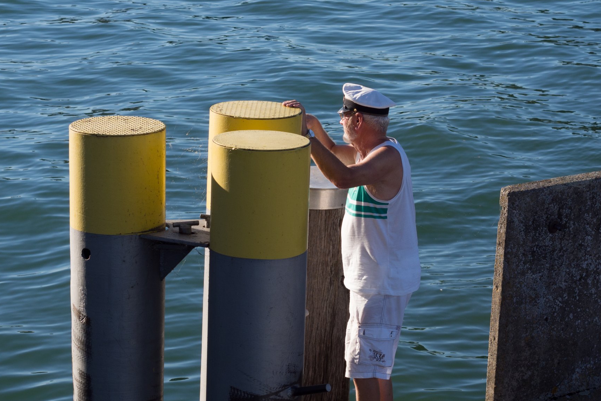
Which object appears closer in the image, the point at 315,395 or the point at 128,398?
the point at 128,398

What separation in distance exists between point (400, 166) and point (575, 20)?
82.9ft

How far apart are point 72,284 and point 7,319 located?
23.2 feet

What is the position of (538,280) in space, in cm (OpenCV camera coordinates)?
(118, 40, 859)

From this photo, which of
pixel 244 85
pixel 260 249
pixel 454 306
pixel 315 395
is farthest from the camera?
pixel 244 85

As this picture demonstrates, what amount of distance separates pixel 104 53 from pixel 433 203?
425 inches

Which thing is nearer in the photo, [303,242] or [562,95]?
[303,242]

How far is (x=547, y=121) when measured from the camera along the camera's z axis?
2331 centimetres

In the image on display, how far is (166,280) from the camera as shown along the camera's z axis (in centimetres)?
1592

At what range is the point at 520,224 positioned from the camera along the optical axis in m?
8.32

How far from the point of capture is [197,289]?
15.5 meters

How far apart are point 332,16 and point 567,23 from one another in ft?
14.4

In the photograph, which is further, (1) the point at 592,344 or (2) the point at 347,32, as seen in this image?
(2) the point at 347,32

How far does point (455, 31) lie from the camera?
31.2 meters

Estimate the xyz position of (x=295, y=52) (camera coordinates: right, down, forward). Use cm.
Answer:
(-9, -241, 2820)

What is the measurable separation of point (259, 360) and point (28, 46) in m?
22.5

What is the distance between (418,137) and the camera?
22.1 meters

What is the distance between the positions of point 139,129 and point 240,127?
602 mm

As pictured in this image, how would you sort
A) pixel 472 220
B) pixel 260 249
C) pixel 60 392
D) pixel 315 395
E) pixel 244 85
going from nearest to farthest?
pixel 260 249 < pixel 315 395 < pixel 60 392 < pixel 472 220 < pixel 244 85

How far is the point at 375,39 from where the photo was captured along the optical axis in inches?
1171

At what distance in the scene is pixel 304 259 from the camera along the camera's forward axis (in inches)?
275

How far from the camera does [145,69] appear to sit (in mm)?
26503

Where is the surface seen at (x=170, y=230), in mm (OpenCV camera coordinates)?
(-550, 128, 7298)
